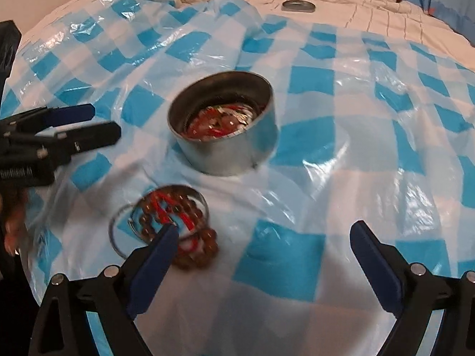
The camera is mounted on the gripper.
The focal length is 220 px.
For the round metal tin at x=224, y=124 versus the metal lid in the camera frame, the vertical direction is down.
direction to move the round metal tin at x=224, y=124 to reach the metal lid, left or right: right
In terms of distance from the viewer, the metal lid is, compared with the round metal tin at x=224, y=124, farther.
